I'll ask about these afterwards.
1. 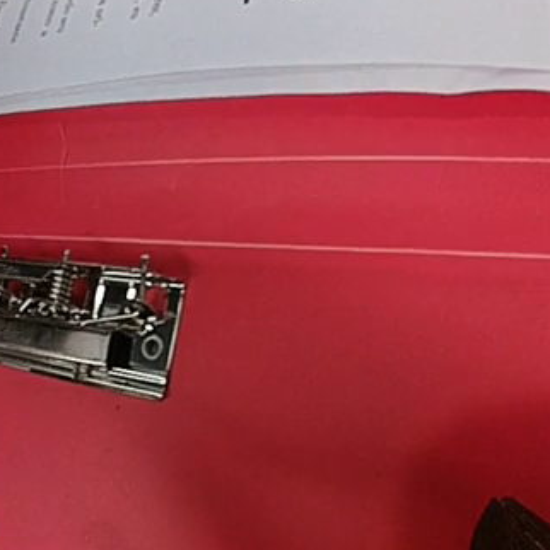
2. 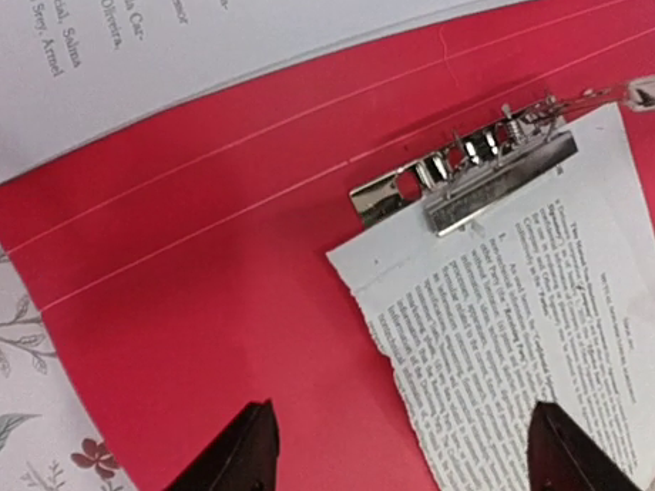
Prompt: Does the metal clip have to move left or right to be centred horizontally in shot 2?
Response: left

